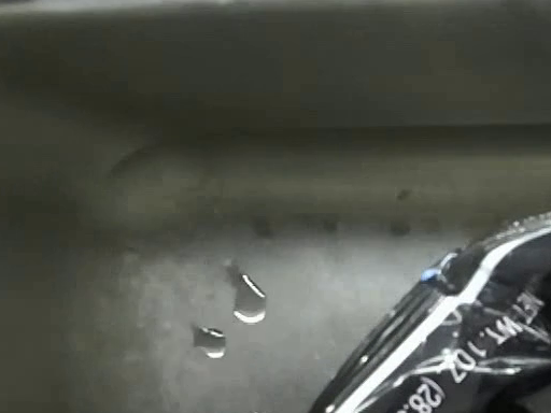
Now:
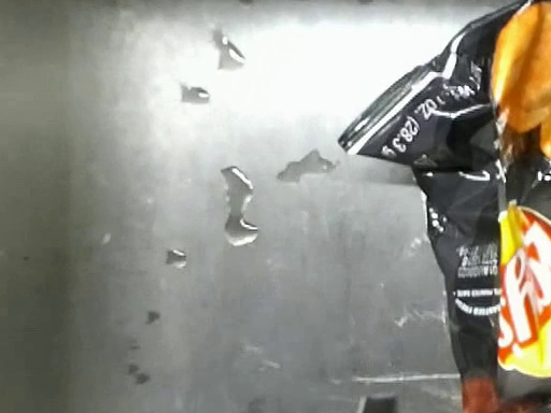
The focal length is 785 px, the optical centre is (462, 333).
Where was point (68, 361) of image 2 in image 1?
out of view
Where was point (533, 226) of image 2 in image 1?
out of view
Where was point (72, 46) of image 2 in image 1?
[70, 298]
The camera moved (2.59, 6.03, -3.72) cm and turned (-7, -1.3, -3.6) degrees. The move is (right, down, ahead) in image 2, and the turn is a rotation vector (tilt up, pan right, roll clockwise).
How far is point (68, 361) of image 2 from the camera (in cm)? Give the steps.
In image 1: out of view, so can't triangulate
Estimated depth ≈ 34.3 cm
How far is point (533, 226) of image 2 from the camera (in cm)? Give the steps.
In image 1: out of view, so can't triangulate
Estimated depth ≈ 27.9 cm
